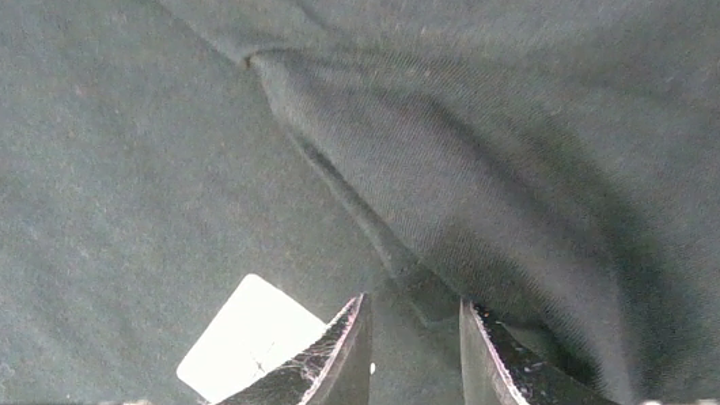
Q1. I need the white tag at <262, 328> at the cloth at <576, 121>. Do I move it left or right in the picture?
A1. Right.

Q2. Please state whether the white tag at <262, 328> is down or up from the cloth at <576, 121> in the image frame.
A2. Down.

